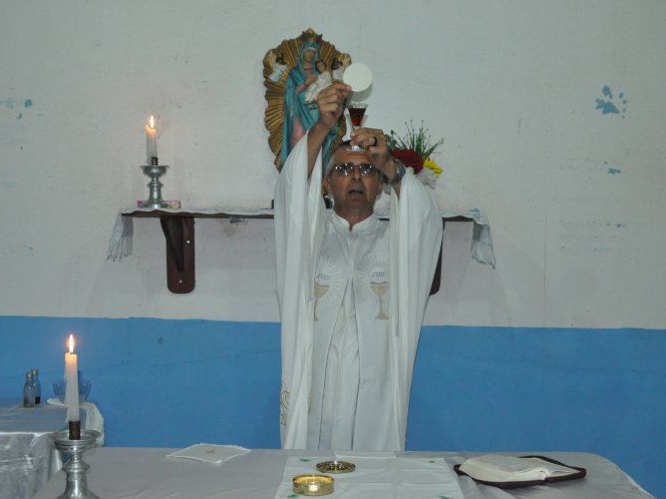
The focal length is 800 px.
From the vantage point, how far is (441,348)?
371 cm

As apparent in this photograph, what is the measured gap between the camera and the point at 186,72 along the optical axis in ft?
12.1

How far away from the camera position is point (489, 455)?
2.02m

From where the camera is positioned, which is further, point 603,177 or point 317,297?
point 603,177

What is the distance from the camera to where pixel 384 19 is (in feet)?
12.0

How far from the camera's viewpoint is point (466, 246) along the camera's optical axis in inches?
146

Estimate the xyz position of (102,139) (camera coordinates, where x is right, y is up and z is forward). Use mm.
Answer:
(-1063, 507, 3706)

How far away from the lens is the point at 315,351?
3.03 meters

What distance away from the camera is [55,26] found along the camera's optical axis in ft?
12.1

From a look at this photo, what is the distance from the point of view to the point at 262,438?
3718mm

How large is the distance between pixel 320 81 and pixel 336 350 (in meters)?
1.17

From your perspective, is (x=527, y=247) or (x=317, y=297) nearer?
(x=317, y=297)

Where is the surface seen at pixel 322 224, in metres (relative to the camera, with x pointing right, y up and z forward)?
(-0.04, 0.10, 3.10)

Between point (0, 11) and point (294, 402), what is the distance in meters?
2.29

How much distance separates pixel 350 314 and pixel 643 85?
1800mm

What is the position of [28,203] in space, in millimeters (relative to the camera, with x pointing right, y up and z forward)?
(-1410, 211, 3723)

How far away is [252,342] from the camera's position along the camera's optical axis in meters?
3.71

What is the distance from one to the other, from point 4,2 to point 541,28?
97.2 inches

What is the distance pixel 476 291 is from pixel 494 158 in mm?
621

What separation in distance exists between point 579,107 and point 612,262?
737 mm
